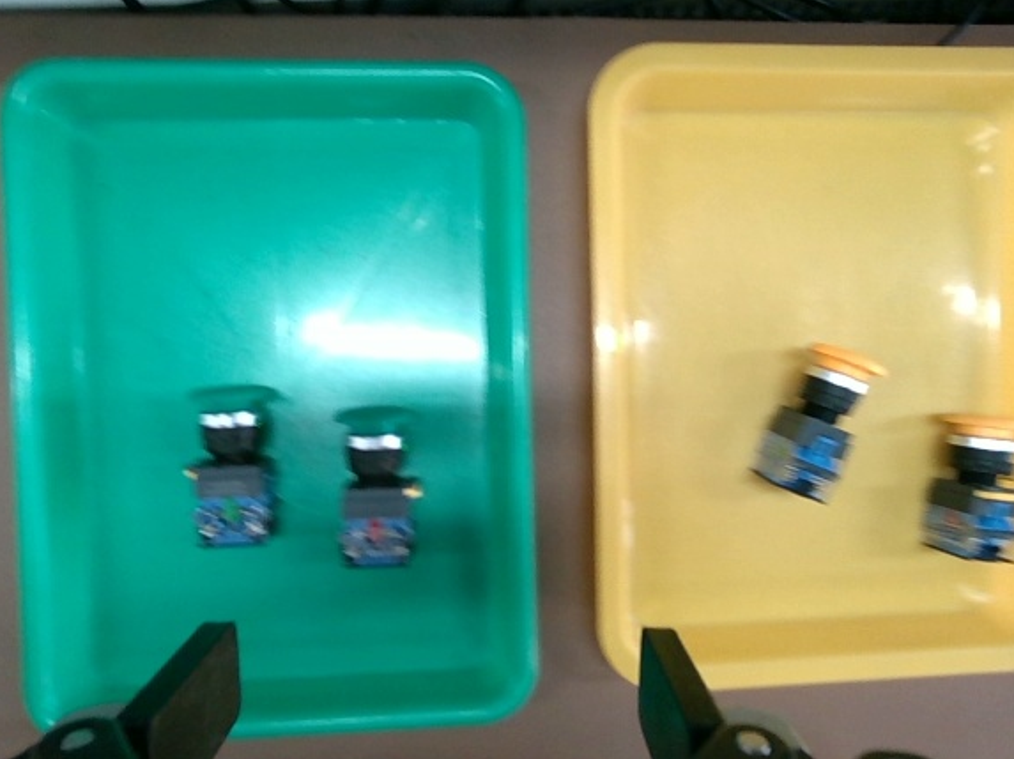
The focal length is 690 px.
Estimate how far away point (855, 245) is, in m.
0.38
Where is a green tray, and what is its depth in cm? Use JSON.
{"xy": [303, 229], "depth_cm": 36.0}
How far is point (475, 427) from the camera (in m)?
0.37
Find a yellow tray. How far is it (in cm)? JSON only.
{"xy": [795, 197], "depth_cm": 37.9}
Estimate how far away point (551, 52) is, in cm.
36.6
